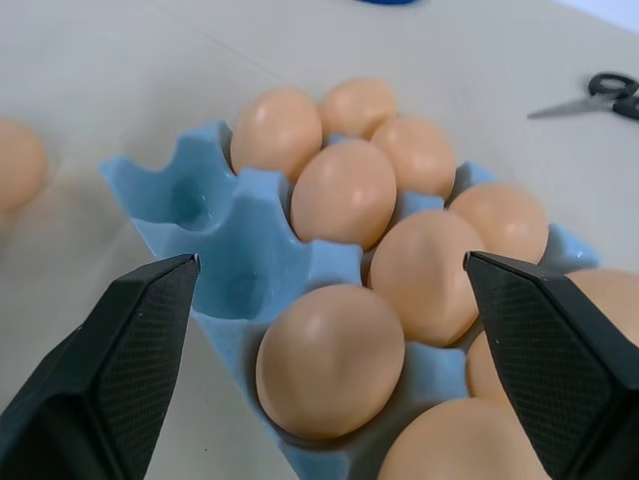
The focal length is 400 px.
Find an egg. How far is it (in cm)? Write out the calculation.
Location: (331, 355)
Edge pixels: (273, 421), (387, 306)
Apparent size = √((387 - 273)² + (421 - 306)²) = 162 px
Actual size ≈ 4.8 cm
Depth = focal length × actual size / apparent size = 400 × 4.8 / 162 = 11.9 cm
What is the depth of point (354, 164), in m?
0.160
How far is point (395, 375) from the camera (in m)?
0.121
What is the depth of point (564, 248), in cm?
17.0
